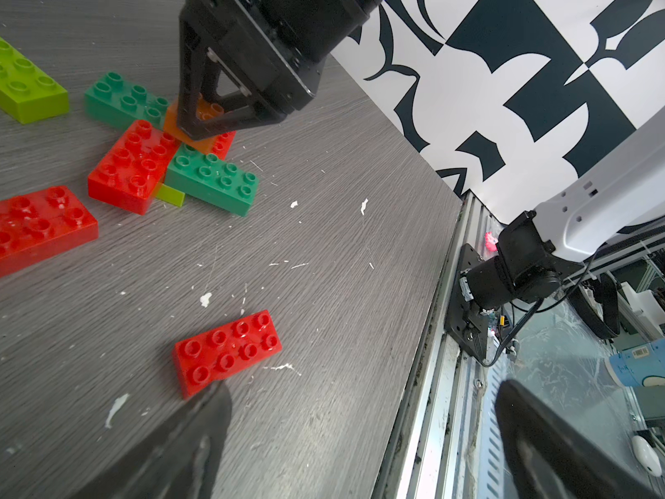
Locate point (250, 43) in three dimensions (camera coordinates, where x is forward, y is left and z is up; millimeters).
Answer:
(144, 41, 99)

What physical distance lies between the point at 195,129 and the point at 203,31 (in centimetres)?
6.8

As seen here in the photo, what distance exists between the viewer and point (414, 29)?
0.553 m

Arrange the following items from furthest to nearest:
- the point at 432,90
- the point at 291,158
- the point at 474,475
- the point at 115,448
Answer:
the point at 432,90 > the point at 291,158 > the point at 474,475 > the point at 115,448

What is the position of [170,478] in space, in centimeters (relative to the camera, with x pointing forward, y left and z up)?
(7.7, 4.0, -5.4)

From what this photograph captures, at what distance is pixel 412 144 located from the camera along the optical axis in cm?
66.6

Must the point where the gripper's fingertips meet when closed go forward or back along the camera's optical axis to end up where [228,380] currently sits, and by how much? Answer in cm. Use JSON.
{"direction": "forward", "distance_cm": 11.2}

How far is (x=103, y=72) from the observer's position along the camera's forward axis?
0.275 m

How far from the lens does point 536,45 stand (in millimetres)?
474

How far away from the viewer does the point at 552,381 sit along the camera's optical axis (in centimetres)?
44.9

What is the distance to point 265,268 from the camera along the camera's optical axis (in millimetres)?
267

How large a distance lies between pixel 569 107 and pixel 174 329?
71.4 centimetres

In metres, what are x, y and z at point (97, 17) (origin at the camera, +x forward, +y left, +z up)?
(0.302, 0.240, 0.223)

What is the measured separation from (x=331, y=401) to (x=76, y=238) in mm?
212

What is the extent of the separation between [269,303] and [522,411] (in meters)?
0.206

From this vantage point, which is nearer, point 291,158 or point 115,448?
point 115,448

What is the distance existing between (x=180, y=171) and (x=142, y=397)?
0.147m

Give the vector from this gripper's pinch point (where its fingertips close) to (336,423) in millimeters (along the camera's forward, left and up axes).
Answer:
(138, 4, -86)

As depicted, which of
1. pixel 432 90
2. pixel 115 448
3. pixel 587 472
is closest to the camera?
pixel 587 472

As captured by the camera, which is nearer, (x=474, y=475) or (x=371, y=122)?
(x=474, y=475)

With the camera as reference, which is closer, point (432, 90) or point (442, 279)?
point (442, 279)

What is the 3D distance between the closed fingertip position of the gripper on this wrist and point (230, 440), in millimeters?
140

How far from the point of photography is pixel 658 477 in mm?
495

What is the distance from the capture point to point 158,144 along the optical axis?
0.227 meters

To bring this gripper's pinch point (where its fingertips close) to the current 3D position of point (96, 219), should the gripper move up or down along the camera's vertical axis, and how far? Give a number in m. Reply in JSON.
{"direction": "up", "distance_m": 0.066}

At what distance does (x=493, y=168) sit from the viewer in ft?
2.012

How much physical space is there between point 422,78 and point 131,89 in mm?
555
